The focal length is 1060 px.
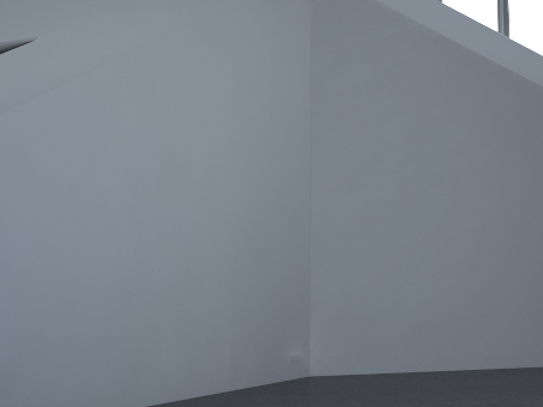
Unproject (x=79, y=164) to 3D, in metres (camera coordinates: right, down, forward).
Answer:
(-1.91, -0.40, 10.81)

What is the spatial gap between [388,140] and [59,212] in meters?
6.76

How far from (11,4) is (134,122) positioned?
2.01 metres

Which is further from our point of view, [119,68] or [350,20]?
[350,20]

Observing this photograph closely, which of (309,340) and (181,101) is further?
(309,340)

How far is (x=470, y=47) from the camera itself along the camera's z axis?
1661cm

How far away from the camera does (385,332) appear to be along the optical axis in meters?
15.8

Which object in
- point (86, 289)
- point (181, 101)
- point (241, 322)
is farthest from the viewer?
point (241, 322)

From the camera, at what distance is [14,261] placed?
32.7ft

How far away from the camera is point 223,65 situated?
13.4 metres

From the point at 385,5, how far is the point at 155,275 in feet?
21.1

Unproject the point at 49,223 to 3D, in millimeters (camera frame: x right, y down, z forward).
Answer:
(-2108, 177, 10396)

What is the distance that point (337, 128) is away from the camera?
15.7 meters

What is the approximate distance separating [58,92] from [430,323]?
7.66 m

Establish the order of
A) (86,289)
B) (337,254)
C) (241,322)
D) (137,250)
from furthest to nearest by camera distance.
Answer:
1. (337,254)
2. (241,322)
3. (137,250)
4. (86,289)

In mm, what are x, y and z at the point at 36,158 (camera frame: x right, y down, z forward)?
(-2213, -434, 10239)

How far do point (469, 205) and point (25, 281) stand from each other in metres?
8.28

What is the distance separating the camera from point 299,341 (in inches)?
593

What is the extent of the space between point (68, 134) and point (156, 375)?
2.95m

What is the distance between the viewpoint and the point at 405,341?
52.1 ft

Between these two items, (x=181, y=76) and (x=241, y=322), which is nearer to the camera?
(x=181, y=76)

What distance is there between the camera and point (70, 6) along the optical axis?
11.0 metres

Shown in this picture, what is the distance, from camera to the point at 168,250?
480 inches
